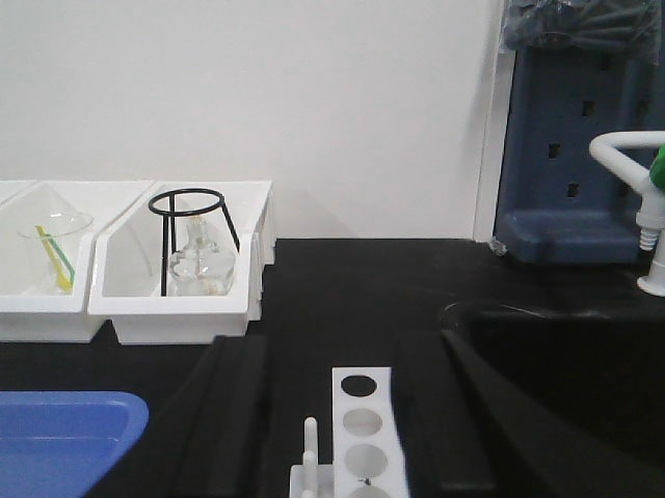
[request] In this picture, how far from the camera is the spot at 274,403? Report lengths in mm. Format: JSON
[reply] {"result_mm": 455}
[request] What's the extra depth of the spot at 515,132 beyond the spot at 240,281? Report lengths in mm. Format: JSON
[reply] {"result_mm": 173}
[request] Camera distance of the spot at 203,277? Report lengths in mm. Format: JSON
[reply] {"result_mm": 577}
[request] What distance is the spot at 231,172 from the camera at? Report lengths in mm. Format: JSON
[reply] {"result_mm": 740}
